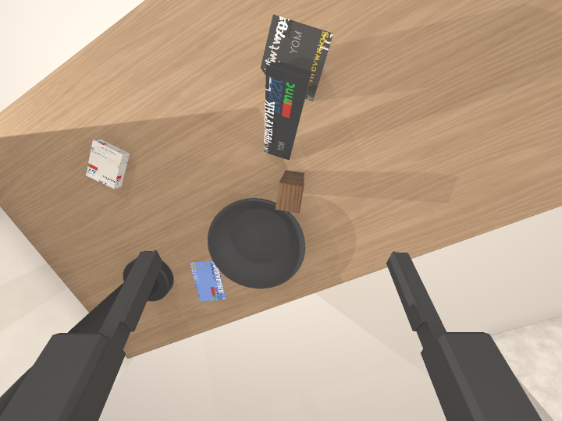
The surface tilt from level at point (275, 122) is 56°.
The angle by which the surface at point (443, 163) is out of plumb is 90°.
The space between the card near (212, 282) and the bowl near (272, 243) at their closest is 1.3 inches.
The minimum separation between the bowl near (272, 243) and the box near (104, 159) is 6.8 inches.
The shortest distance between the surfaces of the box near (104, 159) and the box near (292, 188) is 10.0 inches.
